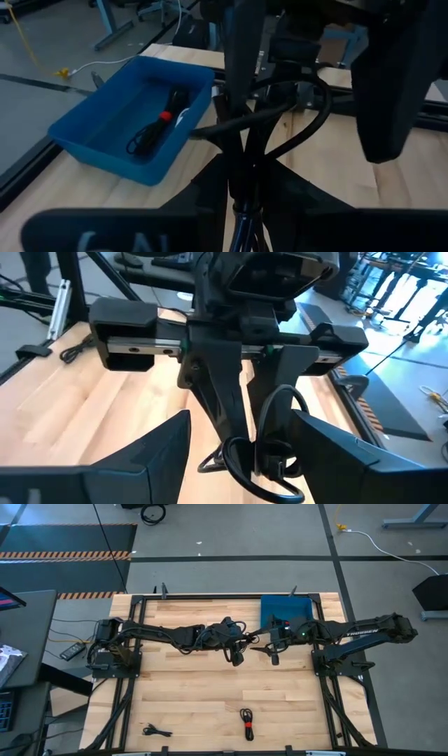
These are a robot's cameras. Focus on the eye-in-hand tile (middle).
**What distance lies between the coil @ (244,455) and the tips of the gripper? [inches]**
1.0

